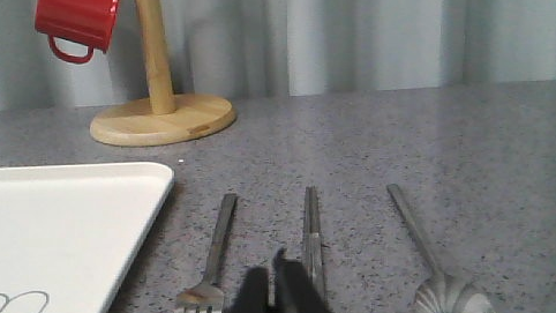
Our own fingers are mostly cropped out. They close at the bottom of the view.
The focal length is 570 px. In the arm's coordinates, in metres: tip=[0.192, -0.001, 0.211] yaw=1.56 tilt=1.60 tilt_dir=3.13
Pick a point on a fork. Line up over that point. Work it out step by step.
Fork: pixel (197, 305)
Where the gripper would land: below the picture
Offset right in the picture ≈ -0.044 m
Offset up in the picture ≈ 0.132 m
Picture right, in the arm's axes = (cos(yaw), sin(yaw)) = (cos(1.56), sin(1.56)) = (0.011, 1.000)
Picture up, in the arm's axes = (-sin(yaw), cos(yaw)) = (-1.000, 0.011)
Move = offset right × picture right + offset up × picture up = -0.044 × (0.011, 1.000) + 0.132 × (-1.000, 0.011) = (-0.132, -0.043) m
Target = tip + move = (0.192, -0.001) + (-0.132, -0.043) = (0.060, -0.044) m
Length of the move = √((-0.132)² + (-0.043)²) = 0.139 m
Lined up to begin with (within 0.02 m)? 0.139 ≥ 0.02, so no
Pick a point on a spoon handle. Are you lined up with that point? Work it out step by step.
Spoon handle: pixel (419, 233)
Where the gripper would land: below the picture
Offset right in the picture ≈ 0.080 m
Offset up in the picture ≈ 0.212 m
Picture right, in the arm's axes = (cos(yaw), sin(yaw)) = (cos(1.56), sin(1.56)) = (0.011, 1.000)
Picture up, in the arm's axes = (-sin(yaw), cos(yaw)) = (-1.000, 0.011)
Move = offset right × picture right + offset up × picture up = 0.080 × (0.011, 1.000) + 0.212 × (-1.000, 0.011) = (-0.211, 0.082) m
Target = tip + move = (0.192, -0.001) + (-0.211, 0.082) = (-0.019, 0.081) m
Length of the move = √((-0.211)² + 0.082²) = 0.226 m
Lined up (within 0.02 m)? 0.226 ≥ 0.02, so no
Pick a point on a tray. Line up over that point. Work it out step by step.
Tray: pixel (19, 255)
Where the gripper would land: below the picture
Offset right in the picture ≈ -0.166 m
Offset up in the picture ≈ 0.211 m
Picture right, in the arm's axes = (cos(yaw), sin(yaw)) = (cos(1.56), sin(1.56)) = (0.011, 1.000)
Picture up, in the arm's axes = (-sin(yaw), cos(yaw)) = (-1.000, 0.011)
Move = offset right × picture right + offset up × picture up = -0.166 × (0.011, 1.000) + 0.211 × (-1.000, 0.011) = (-0.213, -0.164) m
Target = tip + move = (0.192, -0.001) + (-0.213, -0.164) = (-0.021, -0.165) m
Length of the move = √((-0.213)² + (-0.164)²) = 0.269 m
Lined up to begin with (within 0.02 m)? 0.269 ≥ 0.02, so no
